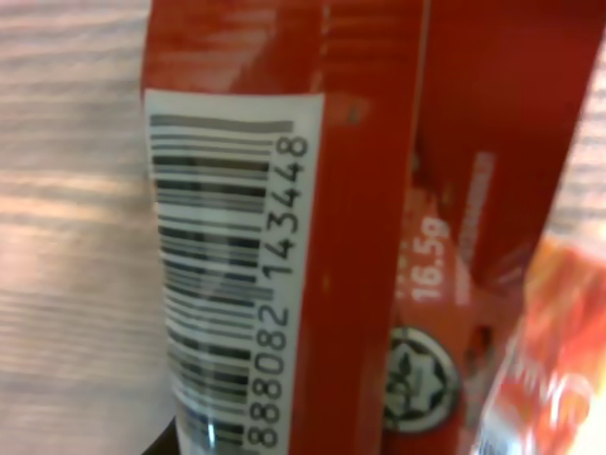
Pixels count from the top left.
In camera coordinates, the point at 49,58 has a depth of 4 in.
The distance between the lens and the point at 34,103 is 4 in.
From the viewpoint of this photo, the point at 80,178 is 5 in away.
From where the picture was taken, the point at 57,51 is about 4 in away.
The point at 43,130 and the point at 81,283 sit about 2 in from each other.
